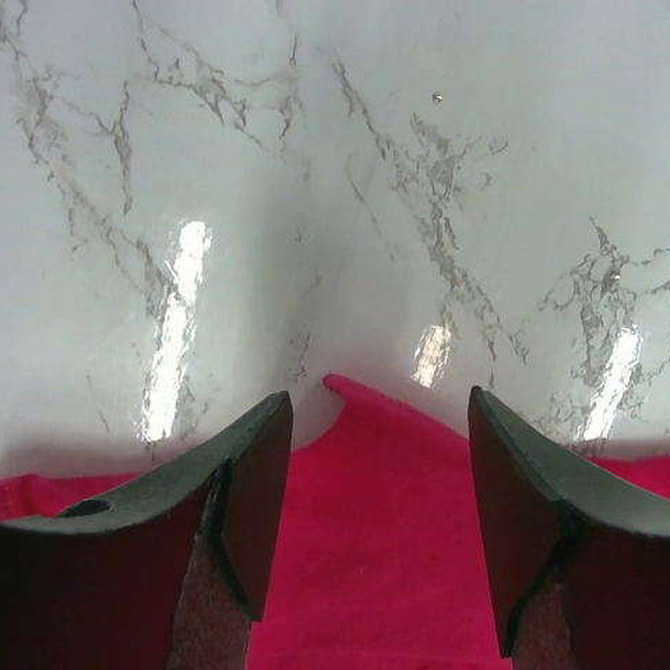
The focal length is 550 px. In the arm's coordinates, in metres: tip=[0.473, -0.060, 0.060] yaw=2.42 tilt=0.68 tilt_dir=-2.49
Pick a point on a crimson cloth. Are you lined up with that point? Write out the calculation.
Crimson cloth: at (380, 579)
Spot straight below the gripper: (358, 362)
Offset right in the image ≈ 0.008 m
Offset up in the image ≈ -0.089 m
Image right, in the arm's axes = (cos(yaw), sin(yaw)) = (cos(2.42), sin(2.42)) = (-0.751, 0.661)
Image up, in the arm's axes = (-sin(yaw), cos(yaw)) = (-0.661, -0.751)
Move = offset right × image right + offset up × image up = 0.008 × (-0.751, 0.661) + (-0.089) × (-0.661, -0.751) = (0.053, 0.072) m
New position = tip + move = (0.473, -0.060) + (0.053, 0.072) = (0.526, 0.012) m
Length of the move = √(0.053² + 0.072²) = 0.089 m
Lined up (within 0.02 m)? 0.089 ≥ 0.02, so no
